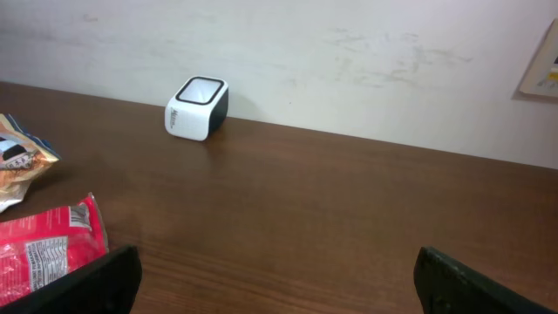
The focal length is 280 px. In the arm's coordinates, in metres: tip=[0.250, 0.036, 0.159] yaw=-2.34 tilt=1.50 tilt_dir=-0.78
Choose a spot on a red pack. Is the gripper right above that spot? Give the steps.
Red pack: at (53, 240)
Going straight down, the gripper lands: below the image
Gap right in the image ≈ -0.188 m
Gap up in the image ≈ 0.114 m
Image right, in the arm's axes = (cos(yaw), sin(yaw)) = (cos(-2.34), sin(-2.34)) = (-0.696, -0.718)
Image up, in the arm's axes = (-sin(yaw), cos(yaw)) = (0.718, -0.696)
Move = gap right · image right + gap up · image up = -0.188 · (-0.696, -0.718) + 0.114 · (0.718, -0.696) = (0.213, 0.056) m
New position = tip + move = (0.250, 0.036) + (0.213, 0.056) = (0.463, 0.092) m
Length of the move = √(0.213² + 0.056²) = 0.220 m
Lined up (within 0.02 m)? 0.220 ≥ 0.02, so no
